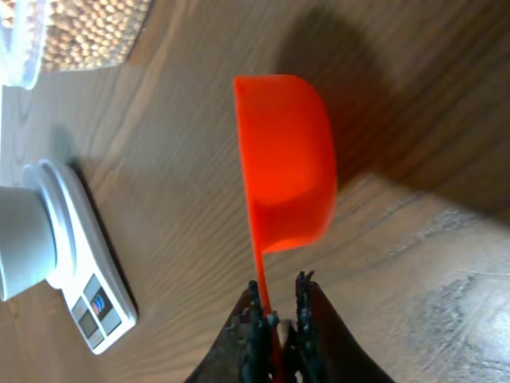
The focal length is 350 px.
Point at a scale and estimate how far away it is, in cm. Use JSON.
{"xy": [83, 276], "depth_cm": 35.2}
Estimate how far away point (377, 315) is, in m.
0.144
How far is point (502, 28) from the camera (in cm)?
9.8
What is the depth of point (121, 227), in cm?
31.8
